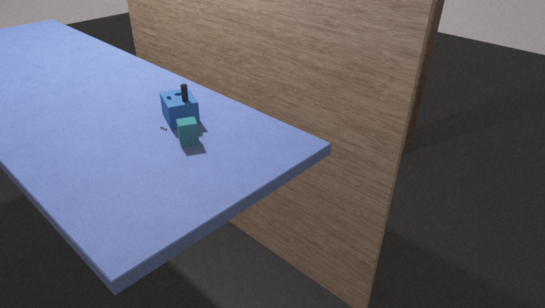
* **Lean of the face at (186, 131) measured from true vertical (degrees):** 0
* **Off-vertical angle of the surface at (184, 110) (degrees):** 0
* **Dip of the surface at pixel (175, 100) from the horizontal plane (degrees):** 1
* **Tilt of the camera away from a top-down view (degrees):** 57
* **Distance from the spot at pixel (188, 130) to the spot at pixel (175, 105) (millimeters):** 88
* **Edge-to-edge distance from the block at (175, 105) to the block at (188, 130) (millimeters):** 46
